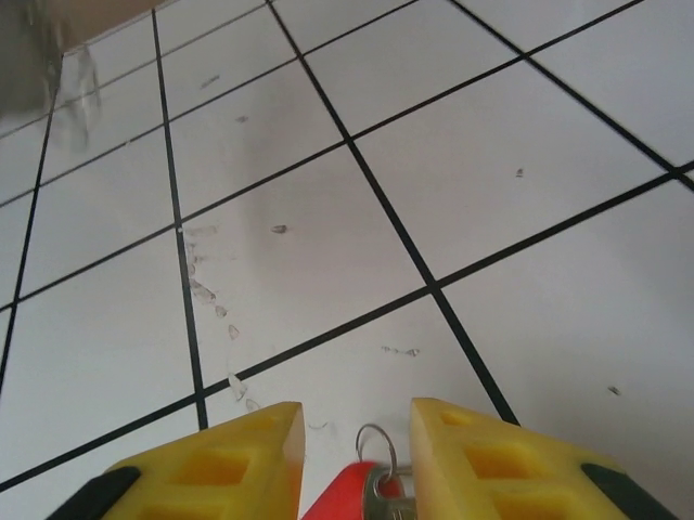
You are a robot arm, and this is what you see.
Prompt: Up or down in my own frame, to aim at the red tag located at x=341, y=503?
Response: It has to go down to point at the red tag located at x=341, y=503.

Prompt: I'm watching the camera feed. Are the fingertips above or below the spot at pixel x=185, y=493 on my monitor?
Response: In the picture, the fingertips are above the spot at pixel x=185, y=493.

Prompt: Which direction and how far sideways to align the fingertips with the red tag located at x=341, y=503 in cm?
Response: 0.4 cm left to line up with the red tag located at x=341, y=503.

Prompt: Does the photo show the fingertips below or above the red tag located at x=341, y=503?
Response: The fingertips appear above the red tag located at x=341, y=503 in the photo.

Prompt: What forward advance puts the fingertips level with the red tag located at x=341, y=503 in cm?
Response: I'd say 1.4 cm.

